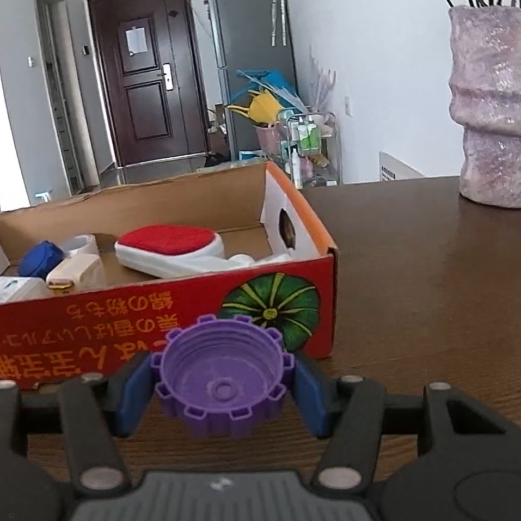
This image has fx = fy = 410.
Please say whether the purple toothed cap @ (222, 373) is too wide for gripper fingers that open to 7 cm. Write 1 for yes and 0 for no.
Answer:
0
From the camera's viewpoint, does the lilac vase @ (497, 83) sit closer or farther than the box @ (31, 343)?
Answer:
farther
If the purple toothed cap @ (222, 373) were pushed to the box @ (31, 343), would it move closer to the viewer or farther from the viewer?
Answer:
farther
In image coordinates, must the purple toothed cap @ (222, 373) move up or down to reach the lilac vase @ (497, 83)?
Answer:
up
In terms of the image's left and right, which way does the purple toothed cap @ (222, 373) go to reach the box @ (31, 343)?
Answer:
left
